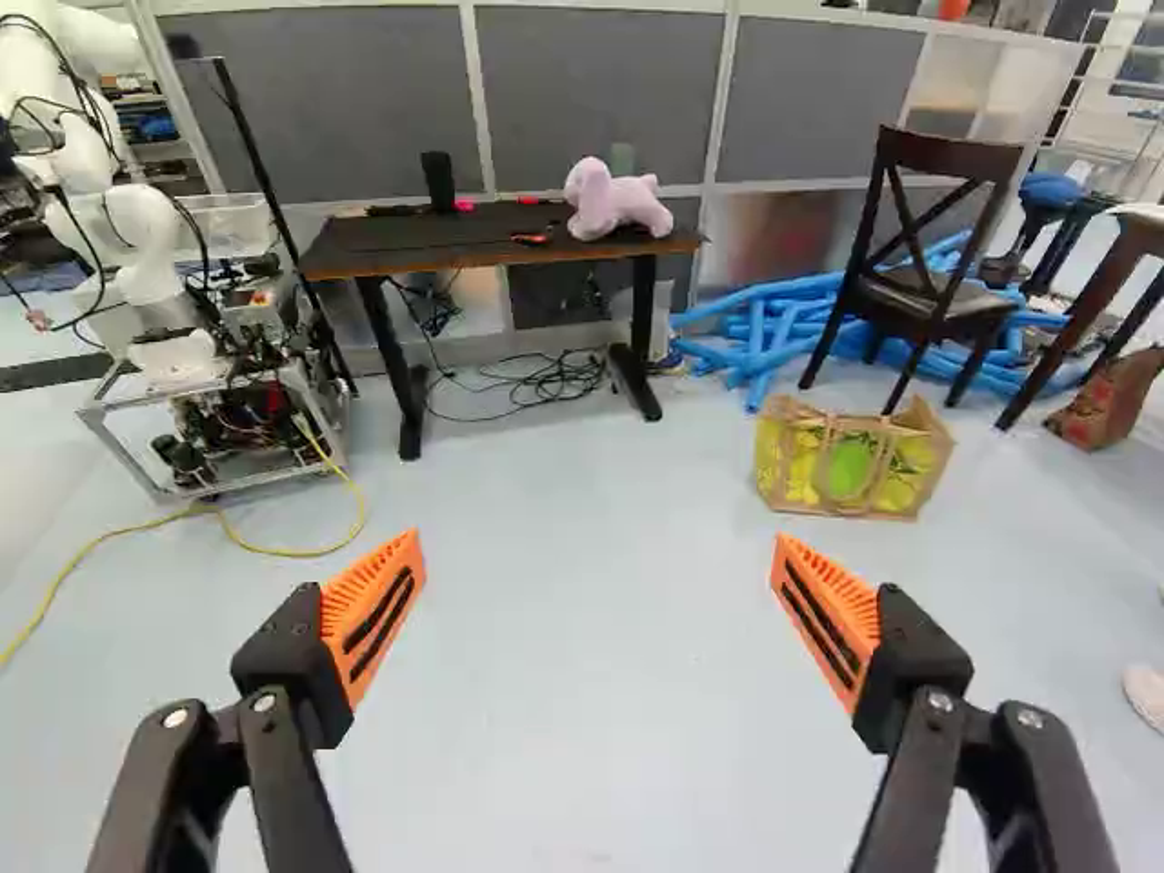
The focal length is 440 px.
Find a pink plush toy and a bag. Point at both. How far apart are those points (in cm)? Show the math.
Pink plush toy: at (608, 200), depth ≈ 116.4 cm
Bag: at (822, 462), depth ≈ 126.9 cm
Offset in the image plane ≈ 94.4 cm
Depth offset = 126.9 − 116.4 = 10.5 cm
Distance = √(offset in the image plane² + depth offset²) = √(94.4² + 10.5²) = 95.0 cm
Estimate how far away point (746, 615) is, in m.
1.072
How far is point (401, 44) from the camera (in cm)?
122.0
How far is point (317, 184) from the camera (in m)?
1.377
